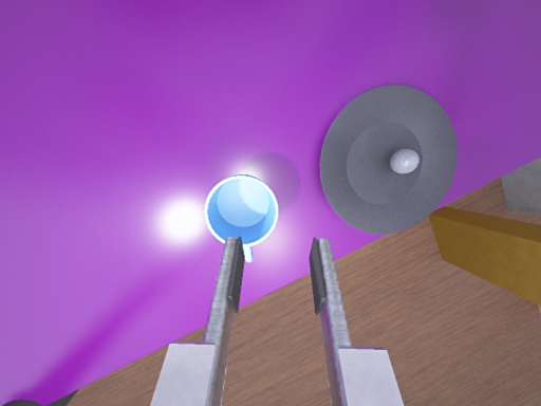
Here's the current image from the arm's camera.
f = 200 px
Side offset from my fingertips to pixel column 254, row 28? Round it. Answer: left: 4 centimeters
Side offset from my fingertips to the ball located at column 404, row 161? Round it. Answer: right: 20 centimeters
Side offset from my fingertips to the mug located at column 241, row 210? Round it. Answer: left: 6 centimeters
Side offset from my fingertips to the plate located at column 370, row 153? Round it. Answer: right: 16 centimeters
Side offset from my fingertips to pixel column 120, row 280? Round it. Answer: left: 26 centimeters
